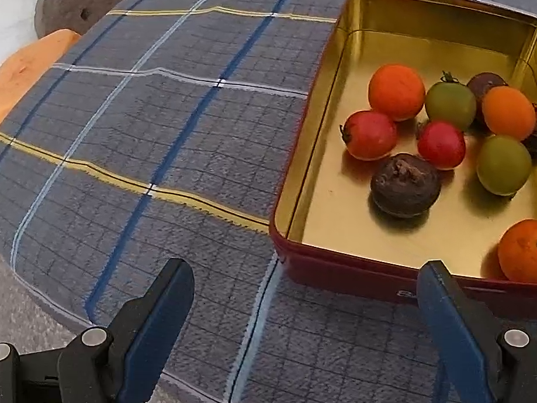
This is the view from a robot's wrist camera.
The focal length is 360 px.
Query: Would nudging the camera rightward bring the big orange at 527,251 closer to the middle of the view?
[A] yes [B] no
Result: A
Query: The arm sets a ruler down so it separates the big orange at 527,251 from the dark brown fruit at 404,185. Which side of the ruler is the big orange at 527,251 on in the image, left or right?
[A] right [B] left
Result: A
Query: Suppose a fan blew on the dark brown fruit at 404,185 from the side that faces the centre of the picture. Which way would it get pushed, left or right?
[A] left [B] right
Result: B
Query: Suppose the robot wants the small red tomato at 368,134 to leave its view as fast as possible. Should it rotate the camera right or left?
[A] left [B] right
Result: A
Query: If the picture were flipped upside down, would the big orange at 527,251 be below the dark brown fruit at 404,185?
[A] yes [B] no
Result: B
